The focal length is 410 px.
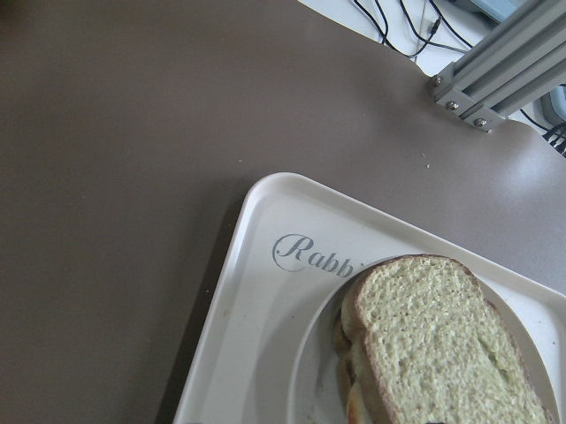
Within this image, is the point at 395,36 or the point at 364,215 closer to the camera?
the point at 364,215

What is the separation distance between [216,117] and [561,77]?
0.874 ft

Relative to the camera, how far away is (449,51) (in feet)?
1.92

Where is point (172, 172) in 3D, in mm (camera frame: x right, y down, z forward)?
(-70, -26, 257)

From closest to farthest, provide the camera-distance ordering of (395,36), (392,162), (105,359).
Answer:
1. (105,359)
2. (392,162)
3. (395,36)

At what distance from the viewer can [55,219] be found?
0.732 ft

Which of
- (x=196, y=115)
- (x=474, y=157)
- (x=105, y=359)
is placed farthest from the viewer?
(x=474, y=157)

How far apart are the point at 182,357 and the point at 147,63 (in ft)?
0.62

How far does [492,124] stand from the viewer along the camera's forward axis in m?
0.38

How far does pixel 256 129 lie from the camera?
0.955ft

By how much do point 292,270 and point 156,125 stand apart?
127 millimetres

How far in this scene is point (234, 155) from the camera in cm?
27.8

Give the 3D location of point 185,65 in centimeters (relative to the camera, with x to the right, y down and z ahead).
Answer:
(-6.8, -10.3, 28.6)

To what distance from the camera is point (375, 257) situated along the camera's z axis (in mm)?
293

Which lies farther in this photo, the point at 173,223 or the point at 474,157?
the point at 474,157

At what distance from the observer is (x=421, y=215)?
0.33 m

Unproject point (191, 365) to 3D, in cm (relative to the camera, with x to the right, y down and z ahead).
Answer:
(-4.8, 7.9, 21.6)

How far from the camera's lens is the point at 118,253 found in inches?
9.06

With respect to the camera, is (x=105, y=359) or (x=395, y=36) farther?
(x=395, y=36)

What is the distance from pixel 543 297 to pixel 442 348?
171 mm

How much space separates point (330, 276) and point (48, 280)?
0.543ft

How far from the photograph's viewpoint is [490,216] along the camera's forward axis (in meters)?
0.35

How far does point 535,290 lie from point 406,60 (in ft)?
0.74
